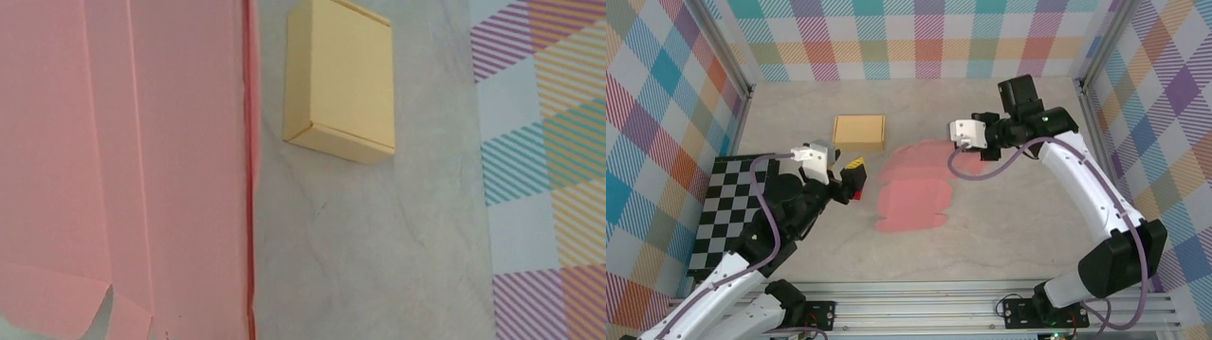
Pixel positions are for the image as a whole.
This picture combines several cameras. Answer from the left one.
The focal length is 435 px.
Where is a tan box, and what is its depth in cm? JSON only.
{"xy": [341, 73], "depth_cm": 41.7}
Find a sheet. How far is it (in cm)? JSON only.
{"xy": [98, 150], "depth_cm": 18.7}
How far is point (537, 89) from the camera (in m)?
0.51
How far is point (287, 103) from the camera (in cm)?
42.7
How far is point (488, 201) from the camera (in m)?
0.55
